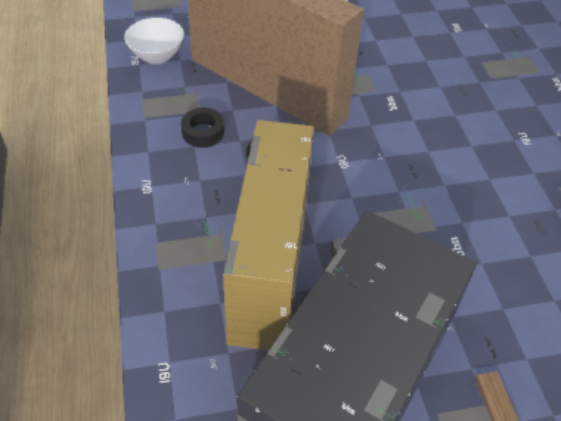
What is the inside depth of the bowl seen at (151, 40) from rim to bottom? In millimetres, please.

31 mm

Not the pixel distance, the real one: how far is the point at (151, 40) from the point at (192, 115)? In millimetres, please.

179 mm

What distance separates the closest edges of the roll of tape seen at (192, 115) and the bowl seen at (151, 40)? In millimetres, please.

104 mm

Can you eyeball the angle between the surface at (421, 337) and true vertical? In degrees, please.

90 deg

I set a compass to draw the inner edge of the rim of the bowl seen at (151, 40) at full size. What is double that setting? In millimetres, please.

78 mm

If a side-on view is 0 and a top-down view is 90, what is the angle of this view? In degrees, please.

51 deg

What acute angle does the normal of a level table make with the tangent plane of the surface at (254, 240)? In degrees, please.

90 deg

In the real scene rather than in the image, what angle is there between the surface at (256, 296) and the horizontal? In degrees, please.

90 deg

